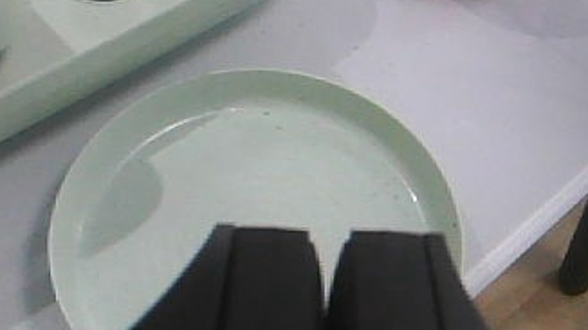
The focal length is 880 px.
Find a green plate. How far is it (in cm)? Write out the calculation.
Location: (235, 148)
Endpoints: (49, 241), (421, 145)
Apparent size = √((421 - 49)² + (241 - 145)²) = 384 px
Physical size ≈ 18.0 cm
Depth = focal length × physical size / apparent size = 880 × 18.0 / 384 = 41.2 cm
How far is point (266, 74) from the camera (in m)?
0.46
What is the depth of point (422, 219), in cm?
42.7
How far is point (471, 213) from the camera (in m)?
0.44
